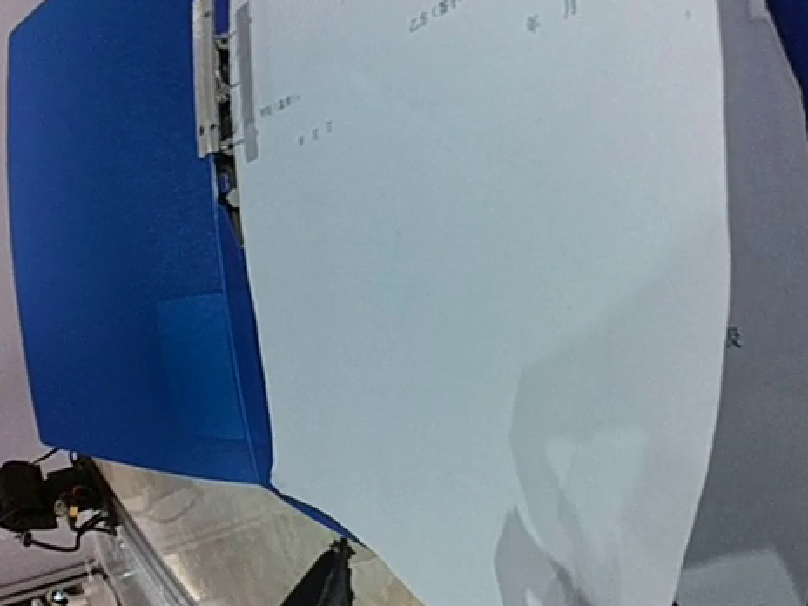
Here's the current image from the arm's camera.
Operator: Should the operator aim the camera further left or right to frame the folder seen at x=117, y=204 in the middle? Answer in JSON.
Robot: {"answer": "left"}
Operator: Which side of the folder seen at x=117, y=204 do I nudge, right or left, so it ends up closer to the middle of the image? Answer in JSON.
Robot: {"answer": "left"}
